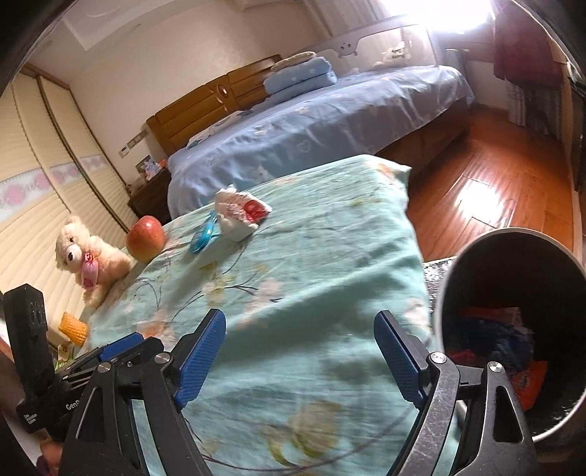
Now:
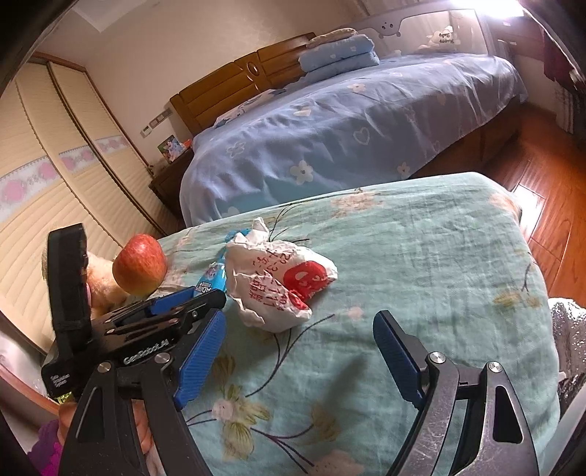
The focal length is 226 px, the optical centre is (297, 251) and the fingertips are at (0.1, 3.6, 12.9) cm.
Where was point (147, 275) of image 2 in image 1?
[153, 242]
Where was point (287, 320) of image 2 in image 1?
[244, 230]
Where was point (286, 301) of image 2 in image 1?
[244, 217]
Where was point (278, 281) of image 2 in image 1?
[240, 207]
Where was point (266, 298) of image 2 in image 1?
[234, 215]
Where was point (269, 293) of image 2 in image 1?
[236, 212]
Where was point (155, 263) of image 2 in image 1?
[159, 235]
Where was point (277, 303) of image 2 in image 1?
[239, 217]
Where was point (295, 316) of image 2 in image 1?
[248, 226]
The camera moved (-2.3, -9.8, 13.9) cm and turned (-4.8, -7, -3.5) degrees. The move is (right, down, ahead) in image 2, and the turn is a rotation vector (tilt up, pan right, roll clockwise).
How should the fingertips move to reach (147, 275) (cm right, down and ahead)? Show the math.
In image 1: (153, 242)
Lens distortion: too large to triangulate
Depth: about 25.8 cm
Right of the camera: about -20.6 cm
Down from the camera: about 3.3 cm
Offset = (right, down, depth) - fingertips = (-20.6, 3.3, 25.8) - (0.1, 3.6, 12.9) = (-20.7, -0.3, 12.9) cm
Between the fingers? no
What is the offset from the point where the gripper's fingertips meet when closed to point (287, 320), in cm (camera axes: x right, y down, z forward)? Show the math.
In image 1: (244, 230)
Lens distortion: small
Corrected for the turn = (244, 230) rotated by (4.8, 7, 3.5) degrees = (274, 209)
Parallax in y = 209 - 320 = -111 px
Pixels from centre = 209 - 251 = -42 px
Depth = (focal length * move down - pixels from centre * move ahead) / parallax = (226 * (-9.8) - (-42) * 13.9) / (-111) = (-2214.8 - (-583.8)) / (-111) = -1631 / (-111) = 14.7 cm
Right of the camera = (x - centre x) * depth / focal length = (287 - 297) * 14.7 / 226 = -0.7 cm
Down from the camera = (y - centre y) * depth / focal length = (320 - 251) * 14.7 / 226 = 4.5 cm
Offset = (right, down, depth) - fingertips = (-0.7, 4.5, 14.7) - (0.1, 3.6, 12.9) = (-0.8, 0.9, 1.8) cm
Between the fingers? maybe
